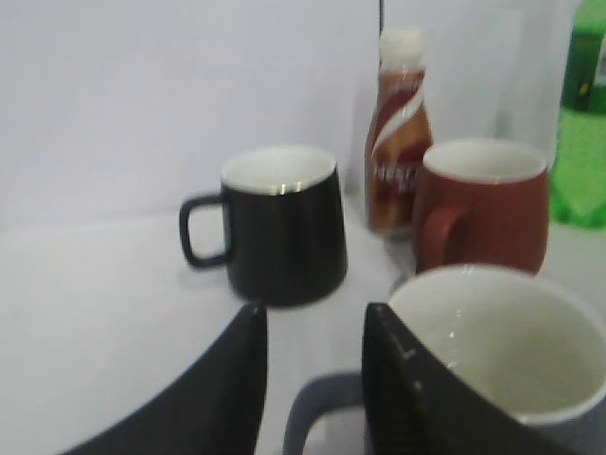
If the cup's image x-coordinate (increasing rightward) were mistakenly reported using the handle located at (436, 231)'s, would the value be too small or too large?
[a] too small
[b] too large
b
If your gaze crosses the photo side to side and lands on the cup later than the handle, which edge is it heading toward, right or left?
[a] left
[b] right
a
